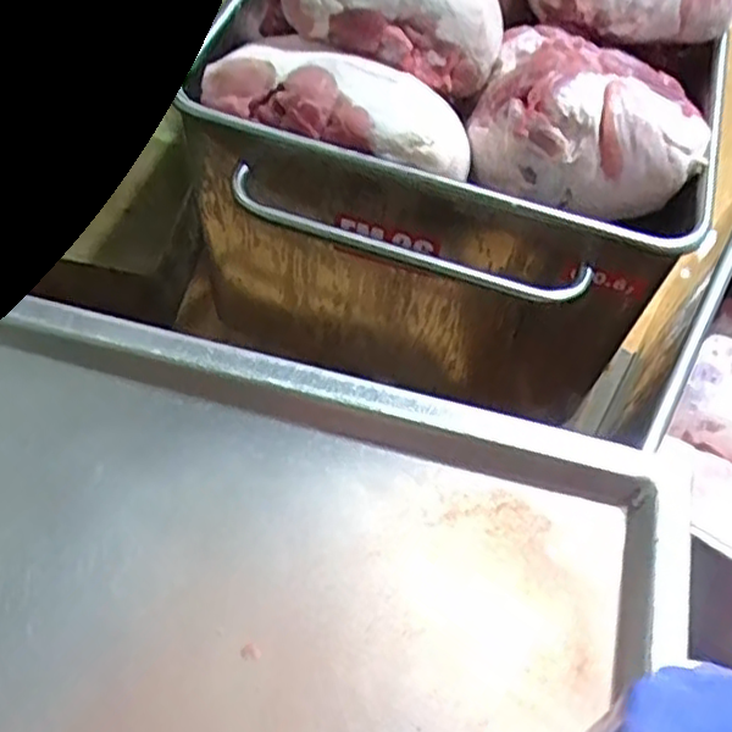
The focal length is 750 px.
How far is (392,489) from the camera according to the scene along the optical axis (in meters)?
0.562

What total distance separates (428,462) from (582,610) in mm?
151

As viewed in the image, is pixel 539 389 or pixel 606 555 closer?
pixel 606 555

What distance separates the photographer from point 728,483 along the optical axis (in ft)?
3.513

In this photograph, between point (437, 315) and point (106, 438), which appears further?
point (437, 315)

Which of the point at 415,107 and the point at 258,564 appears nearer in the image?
the point at 258,564

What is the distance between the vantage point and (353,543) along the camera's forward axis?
54.1 centimetres

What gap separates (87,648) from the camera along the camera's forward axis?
0.501 metres

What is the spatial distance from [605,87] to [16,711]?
826 millimetres

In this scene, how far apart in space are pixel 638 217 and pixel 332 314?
0.467 meters

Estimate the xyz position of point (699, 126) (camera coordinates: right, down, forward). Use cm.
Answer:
(39.9, -28.7, 89.2)

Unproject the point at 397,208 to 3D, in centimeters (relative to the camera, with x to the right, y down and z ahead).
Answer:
(3.8, -19.3, 91.3)

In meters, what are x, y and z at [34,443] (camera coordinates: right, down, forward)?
(-0.248, 0.058, 0.559)

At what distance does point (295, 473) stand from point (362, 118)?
1.489 ft

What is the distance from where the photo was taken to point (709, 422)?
3.800 ft

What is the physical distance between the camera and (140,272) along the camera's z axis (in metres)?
1.414

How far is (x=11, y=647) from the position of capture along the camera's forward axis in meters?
0.500

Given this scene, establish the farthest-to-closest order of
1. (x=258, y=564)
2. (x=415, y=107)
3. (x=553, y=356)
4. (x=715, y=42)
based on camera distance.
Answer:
(x=553, y=356)
(x=715, y=42)
(x=415, y=107)
(x=258, y=564)

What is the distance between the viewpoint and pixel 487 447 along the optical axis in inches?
22.15

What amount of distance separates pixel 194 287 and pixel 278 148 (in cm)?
63.5

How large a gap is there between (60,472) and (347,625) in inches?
9.41

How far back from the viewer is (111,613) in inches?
20.14

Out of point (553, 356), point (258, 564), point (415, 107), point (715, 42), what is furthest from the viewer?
point (553, 356)
